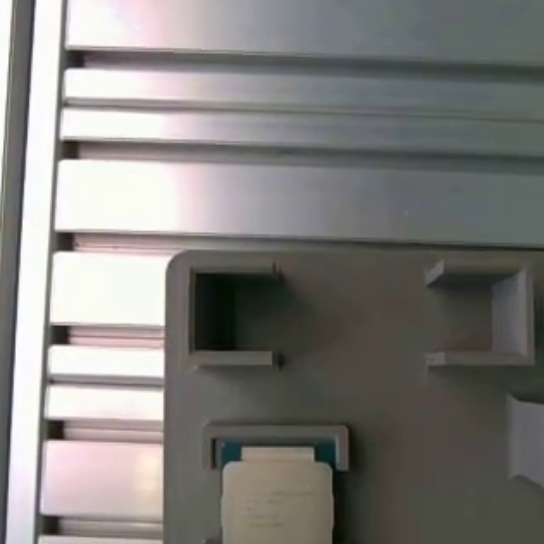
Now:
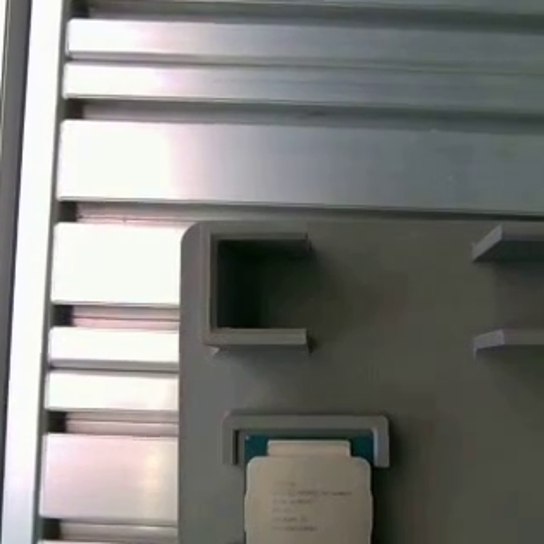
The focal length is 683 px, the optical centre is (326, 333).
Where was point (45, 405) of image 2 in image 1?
[45, 415]
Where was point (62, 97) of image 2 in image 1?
[60, 139]
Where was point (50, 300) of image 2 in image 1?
[49, 321]
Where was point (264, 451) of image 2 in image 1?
[238, 457]
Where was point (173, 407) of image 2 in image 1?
[159, 416]
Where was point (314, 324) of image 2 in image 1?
[283, 344]
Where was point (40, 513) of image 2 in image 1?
[41, 512]
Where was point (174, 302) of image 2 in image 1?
[160, 323]
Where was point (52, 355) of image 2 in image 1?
[51, 370]
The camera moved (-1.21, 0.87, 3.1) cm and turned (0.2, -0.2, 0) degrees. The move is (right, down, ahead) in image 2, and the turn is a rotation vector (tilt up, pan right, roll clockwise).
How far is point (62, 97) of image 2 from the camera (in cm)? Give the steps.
Match in image 1: (60, 139)
Lens distortion: small
Corrected for the turn = (60, 139) rotated by (-0.2, 0.2, 0) degrees = (63, 142)
Shift in y = 142 - 97 = 45 px
Pixels from centre = 142 - 333 = -191 px
Depth = (focal length × move down - pixels from centre × move ahead) / shift = (683 × 0.87 - (-191) × 3.1) / 45 = (594.21 - (-592.1)) / 45 = 1186.31 / 45 = 26.4 cm
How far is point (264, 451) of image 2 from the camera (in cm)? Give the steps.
Match in image 1: (238, 457)
Lens distortion: small
Corrected for the turn = (238, 457) rotated by (-0.2, 0.2, 0) degrees = (240, 459)
Shift in x = 240 - 264 = -24 px
Pixels from centre = 240 - 326 = -86 px
Depth = (focal length × move right - pixels from centre × move ahead) / shift = (683 × (-1.21) - (-86) × 3.1) / (-24) = (-826.43 - (-266.6)) / (-24) = -559.83 / (-24) = 23.3 cm
